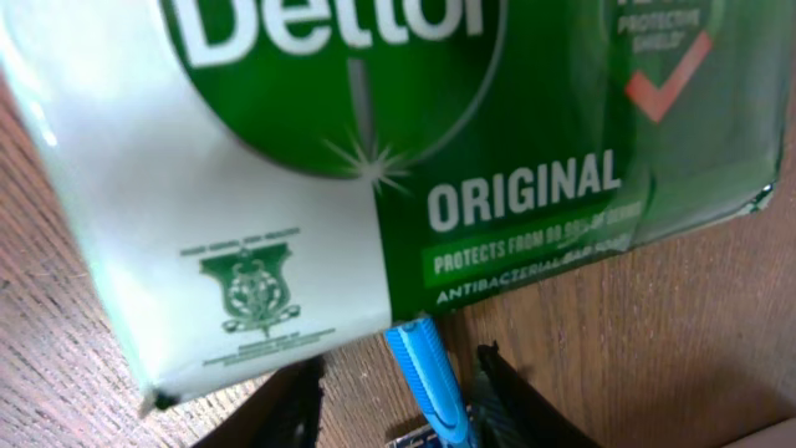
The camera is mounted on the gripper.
<question>Estimate how far the soap bar sits to the left or right of the gripper tips. Answer in centimetres.</question>
<answer>0.4 centimeters to the left</answer>
<question>Wrist camera view: which way, up or down, to aim the gripper at the soap bar?
A: down
B: up</question>
<answer>B</answer>
